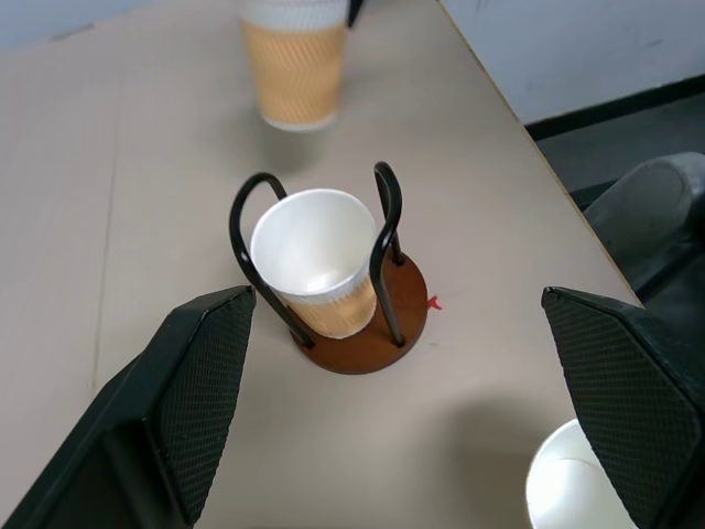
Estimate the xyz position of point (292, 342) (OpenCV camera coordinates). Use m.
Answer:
(-0.044, 0.054, 0.319)

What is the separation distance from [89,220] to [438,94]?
0.36 meters

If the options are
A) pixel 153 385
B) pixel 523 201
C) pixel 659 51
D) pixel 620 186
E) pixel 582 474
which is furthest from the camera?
pixel 659 51

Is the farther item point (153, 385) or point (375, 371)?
point (375, 371)

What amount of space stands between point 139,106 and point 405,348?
0.42m

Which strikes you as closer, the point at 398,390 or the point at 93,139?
the point at 398,390

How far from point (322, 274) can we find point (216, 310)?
0.22 metres

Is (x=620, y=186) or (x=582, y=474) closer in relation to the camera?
(x=582, y=474)

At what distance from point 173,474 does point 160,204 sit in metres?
0.39

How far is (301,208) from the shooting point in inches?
10.15

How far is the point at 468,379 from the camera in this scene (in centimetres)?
28.5

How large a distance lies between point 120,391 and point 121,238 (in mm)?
383

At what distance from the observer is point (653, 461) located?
0.220 feet

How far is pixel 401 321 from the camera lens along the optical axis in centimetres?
30.5

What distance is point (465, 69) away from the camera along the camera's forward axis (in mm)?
422

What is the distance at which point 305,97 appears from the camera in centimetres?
29.6

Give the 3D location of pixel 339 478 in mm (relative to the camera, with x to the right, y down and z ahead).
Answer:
(-8, 132, 271)

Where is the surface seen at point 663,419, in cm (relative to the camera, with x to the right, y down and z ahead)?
(4.7, 2.3, 6.4)

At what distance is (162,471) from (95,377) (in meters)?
0.33

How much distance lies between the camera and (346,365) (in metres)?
0.29

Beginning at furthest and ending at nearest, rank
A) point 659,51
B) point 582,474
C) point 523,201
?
point 659,51 → point 523,201 → point 582,474

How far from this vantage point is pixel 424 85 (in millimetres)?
421

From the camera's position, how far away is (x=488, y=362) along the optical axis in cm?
28.8
